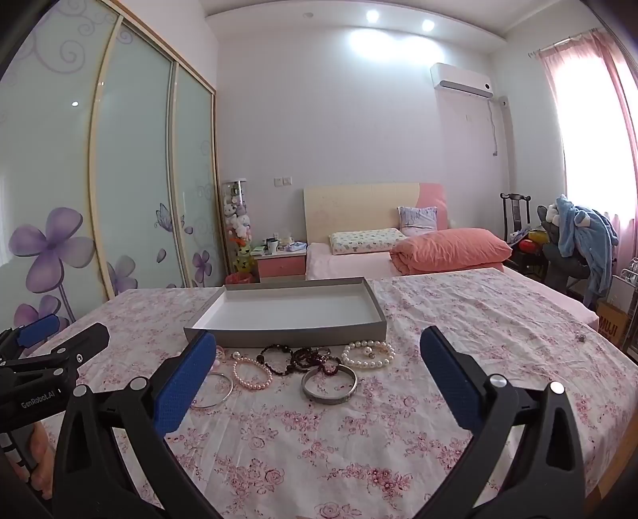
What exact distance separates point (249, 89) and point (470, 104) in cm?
259.0

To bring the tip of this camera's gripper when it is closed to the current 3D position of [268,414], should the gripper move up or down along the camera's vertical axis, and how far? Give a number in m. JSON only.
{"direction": "down", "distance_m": 0.134}

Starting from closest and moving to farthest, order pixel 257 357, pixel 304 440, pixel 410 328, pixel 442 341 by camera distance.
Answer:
1. pixel 442 341
2. pixel 304 440
3. pixel 257 357
4. pixel 410 328

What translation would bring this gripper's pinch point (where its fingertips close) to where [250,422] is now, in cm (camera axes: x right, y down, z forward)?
(-7.5, 13.9, 8.5)

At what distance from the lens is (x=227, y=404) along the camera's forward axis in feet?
0.786

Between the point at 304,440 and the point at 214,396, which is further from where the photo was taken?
the point at 214,396

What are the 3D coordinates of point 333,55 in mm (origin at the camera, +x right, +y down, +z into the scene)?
(158, -2218, 2005)

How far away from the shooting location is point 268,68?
6.667ft

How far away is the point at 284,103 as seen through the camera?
215.1cm

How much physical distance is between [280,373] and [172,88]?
6.686 feet

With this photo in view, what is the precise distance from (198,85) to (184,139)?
0.697m

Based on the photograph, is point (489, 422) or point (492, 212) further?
point (492, 212)

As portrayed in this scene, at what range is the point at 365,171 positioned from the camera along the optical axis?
7.687ft

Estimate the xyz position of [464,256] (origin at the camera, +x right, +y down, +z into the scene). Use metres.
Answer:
(0.811, -0.012, 1.202)

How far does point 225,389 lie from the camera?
26.5 centimetres

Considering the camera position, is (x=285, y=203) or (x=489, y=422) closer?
(x=489, y=422)

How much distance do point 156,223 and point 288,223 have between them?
1346mm

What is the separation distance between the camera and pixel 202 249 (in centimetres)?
198.4

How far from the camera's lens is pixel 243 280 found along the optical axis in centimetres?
213.8

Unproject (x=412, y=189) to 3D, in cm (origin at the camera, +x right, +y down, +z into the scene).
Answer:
(96.3, -70.7, 232.2)

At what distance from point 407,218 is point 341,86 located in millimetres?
1547

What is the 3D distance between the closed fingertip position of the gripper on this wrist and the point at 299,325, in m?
0.302

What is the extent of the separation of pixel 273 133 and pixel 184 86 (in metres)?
1.041

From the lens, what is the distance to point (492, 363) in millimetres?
251

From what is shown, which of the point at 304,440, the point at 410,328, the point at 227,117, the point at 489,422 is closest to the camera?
the point at 489,422

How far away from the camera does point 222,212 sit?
2.372m

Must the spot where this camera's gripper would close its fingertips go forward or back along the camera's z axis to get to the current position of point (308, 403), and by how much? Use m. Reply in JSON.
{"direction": "forward", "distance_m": 0.115}
